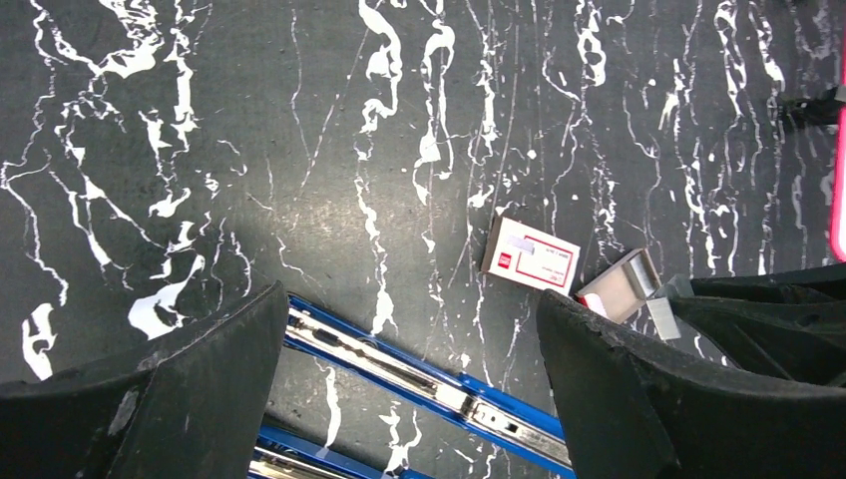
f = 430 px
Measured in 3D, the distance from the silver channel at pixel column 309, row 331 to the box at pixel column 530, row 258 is 0.156 m.
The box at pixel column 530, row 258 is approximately 0.039 m in width.
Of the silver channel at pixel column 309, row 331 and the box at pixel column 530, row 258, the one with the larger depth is the box.
